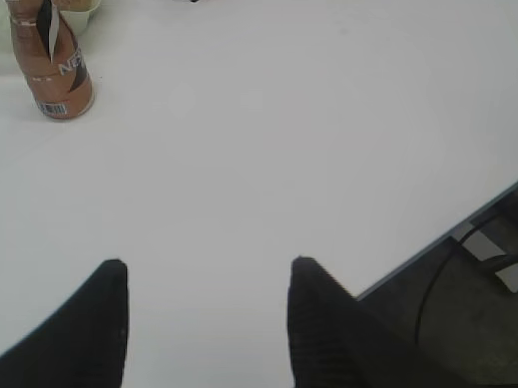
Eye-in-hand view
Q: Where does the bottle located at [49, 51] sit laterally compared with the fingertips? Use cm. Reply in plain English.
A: To line the gripper up with the bottle located at [49, 51], it needs to move 13.3cm left.
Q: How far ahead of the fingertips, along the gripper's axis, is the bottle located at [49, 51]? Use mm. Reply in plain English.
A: The approach depth from the fingertips to the bottle located at [49, 51] is about 330mm.
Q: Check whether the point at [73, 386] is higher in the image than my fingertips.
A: No.
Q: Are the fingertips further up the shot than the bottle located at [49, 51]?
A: No.
